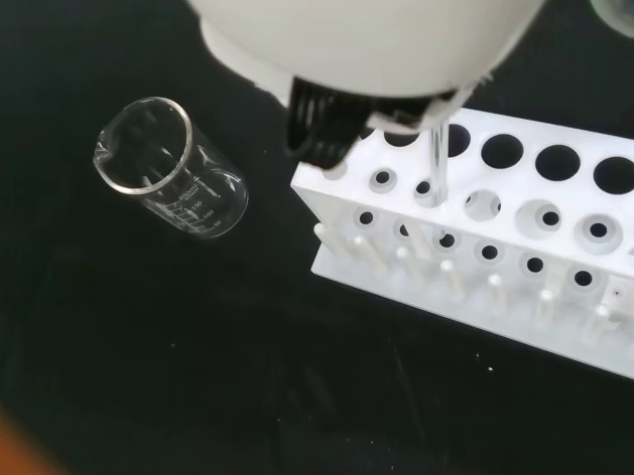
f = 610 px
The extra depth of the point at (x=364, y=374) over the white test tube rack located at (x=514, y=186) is 3.2 in.
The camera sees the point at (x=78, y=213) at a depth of 20.5 in.
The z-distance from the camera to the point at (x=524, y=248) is 12.5 in.
